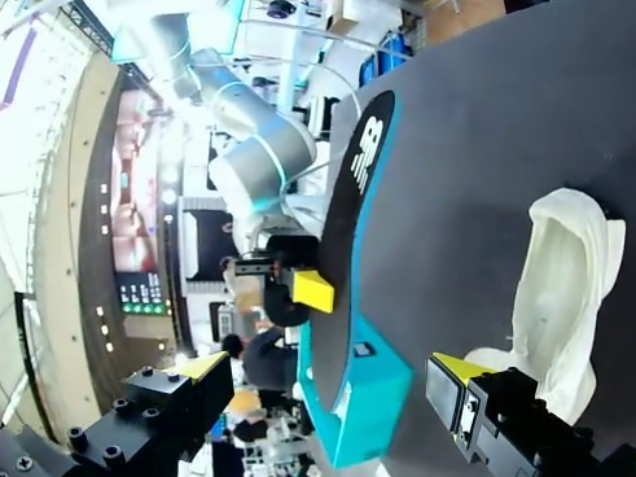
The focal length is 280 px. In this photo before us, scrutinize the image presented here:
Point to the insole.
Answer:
[351,221]

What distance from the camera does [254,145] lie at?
409 millimetres

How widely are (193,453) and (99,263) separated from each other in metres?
7.090

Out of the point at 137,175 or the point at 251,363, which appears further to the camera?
the point at 137,175

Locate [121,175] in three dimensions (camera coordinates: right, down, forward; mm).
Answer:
(-4708, -1564, 5203)

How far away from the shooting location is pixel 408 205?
1.714ft

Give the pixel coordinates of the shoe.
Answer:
(566, 301)

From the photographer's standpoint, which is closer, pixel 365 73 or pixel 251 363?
pixel 251 363

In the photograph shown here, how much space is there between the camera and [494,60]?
11.16 inches

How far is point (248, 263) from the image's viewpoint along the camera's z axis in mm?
272

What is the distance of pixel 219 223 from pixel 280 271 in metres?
6.471

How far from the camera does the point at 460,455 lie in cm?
30.2

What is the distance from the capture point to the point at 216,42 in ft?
3.255

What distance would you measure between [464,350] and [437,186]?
27.8cm

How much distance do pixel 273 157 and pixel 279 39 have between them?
4.093m

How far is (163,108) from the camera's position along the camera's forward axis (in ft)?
16.995

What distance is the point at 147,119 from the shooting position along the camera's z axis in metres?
5.105

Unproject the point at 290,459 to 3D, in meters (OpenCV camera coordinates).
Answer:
(-0.573, 4.140, 3.923)

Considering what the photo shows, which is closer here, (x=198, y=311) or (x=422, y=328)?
(x=422, y=328)
